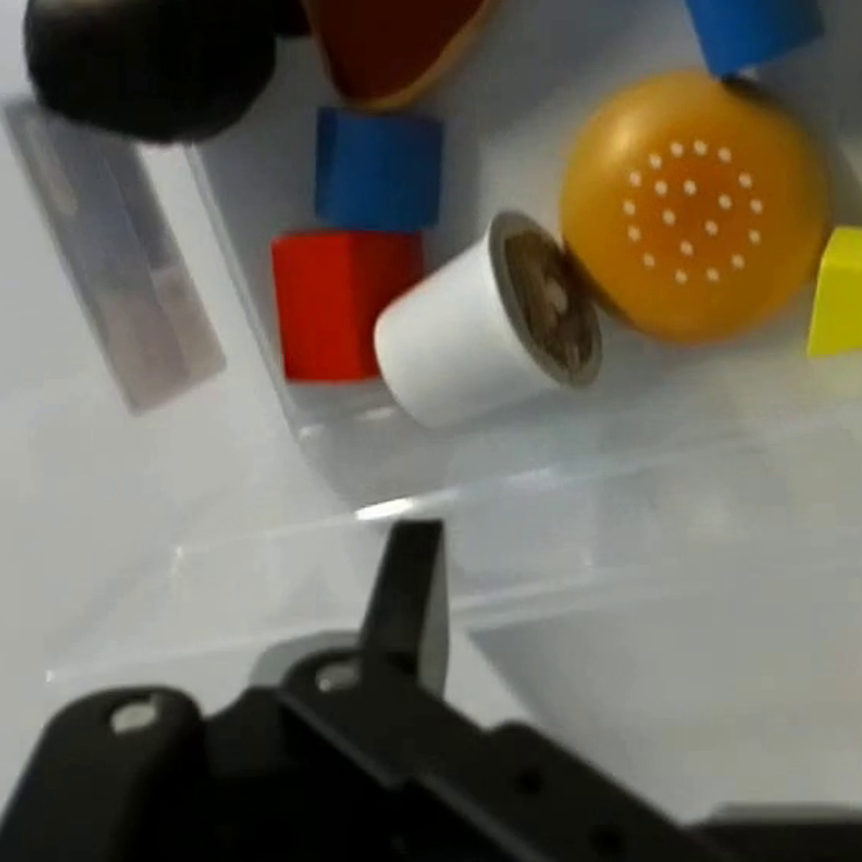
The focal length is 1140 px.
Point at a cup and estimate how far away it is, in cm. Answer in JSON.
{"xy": [463, 333], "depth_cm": 28.7}
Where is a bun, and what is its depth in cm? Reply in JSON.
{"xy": [695, 208], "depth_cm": 27.5}
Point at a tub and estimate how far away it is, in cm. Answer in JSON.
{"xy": [754, 478], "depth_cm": 32.6}
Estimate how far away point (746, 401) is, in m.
0.319
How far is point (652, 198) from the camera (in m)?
0.277
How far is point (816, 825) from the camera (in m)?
0.096
